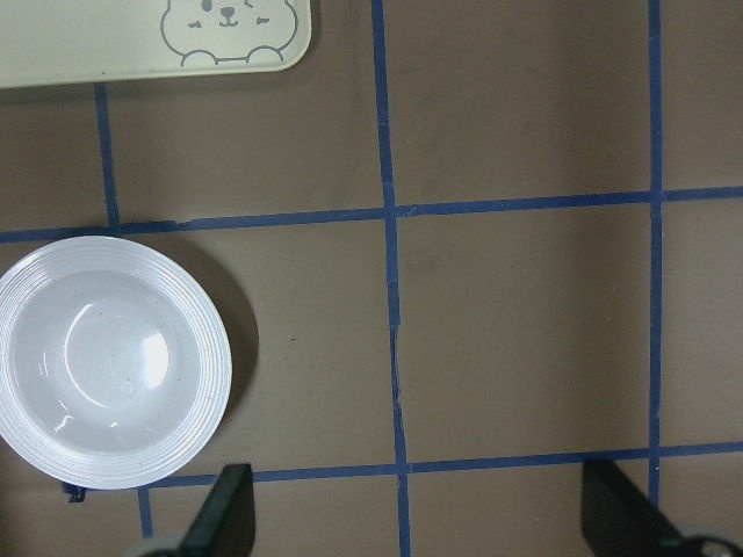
### How far would my fingertips travel in a straight line to get to the white round plate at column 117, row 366?
My estimate: 41.6 cm.

